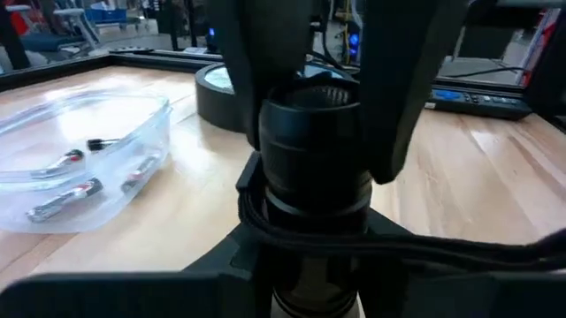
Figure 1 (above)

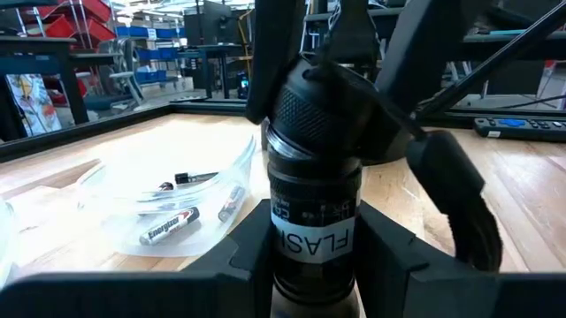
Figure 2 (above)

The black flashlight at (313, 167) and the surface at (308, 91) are 20mm apart.
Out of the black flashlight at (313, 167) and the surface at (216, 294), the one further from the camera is the black flashlight at (313, 167).
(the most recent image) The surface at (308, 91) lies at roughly 70mm from the camera.
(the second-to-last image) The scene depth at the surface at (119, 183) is 205mm.
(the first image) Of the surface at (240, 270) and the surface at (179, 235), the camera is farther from the surface at (179, 235).
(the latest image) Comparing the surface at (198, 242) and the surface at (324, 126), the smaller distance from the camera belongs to the surface at (324, 126).
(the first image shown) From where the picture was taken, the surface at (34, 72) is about 431mm away.
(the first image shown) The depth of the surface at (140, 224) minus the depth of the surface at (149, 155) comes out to -51mm.
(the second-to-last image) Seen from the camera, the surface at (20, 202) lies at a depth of 171mm.
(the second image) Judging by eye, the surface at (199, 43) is 3643mm from the camera.
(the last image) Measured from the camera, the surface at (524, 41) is 372mm away.
